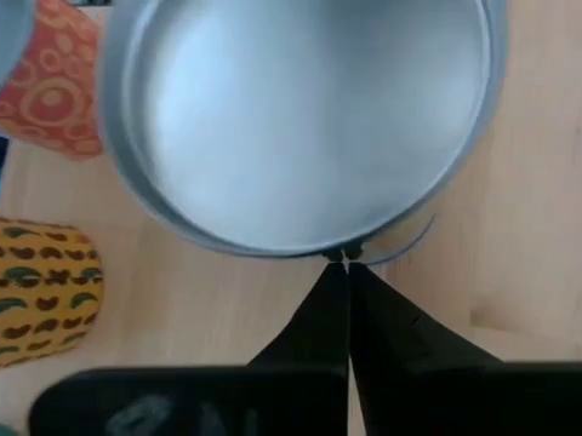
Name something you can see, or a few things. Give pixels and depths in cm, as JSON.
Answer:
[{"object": "orange-patterned can", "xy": [45, 98], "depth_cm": 15.2}, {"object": "yellow-patterned can", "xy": [27, 302], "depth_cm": 14.8}]

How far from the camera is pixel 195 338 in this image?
16.8 cm

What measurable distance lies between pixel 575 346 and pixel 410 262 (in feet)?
0.256

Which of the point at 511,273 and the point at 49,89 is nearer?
the point at 49,89

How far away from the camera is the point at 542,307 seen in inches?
6.57

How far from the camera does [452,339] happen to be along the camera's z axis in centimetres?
6.3

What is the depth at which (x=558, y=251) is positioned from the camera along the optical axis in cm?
16.8

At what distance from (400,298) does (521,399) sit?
0.158ft

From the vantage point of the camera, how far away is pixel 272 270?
16.1cm

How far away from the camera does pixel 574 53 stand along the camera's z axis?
0.578 feet

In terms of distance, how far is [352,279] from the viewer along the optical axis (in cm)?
9.2

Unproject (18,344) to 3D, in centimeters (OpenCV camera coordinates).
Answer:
(-10.2, 4.7, 15.1)

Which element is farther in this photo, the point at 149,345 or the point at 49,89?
the point at 149,345

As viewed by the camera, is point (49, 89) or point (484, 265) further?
point (484, 265)

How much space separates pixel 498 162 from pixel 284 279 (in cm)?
11.6

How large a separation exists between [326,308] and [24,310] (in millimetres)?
127

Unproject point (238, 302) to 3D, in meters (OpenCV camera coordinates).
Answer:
(-0.022, 0.035, 0.164)

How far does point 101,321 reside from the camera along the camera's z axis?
182mm
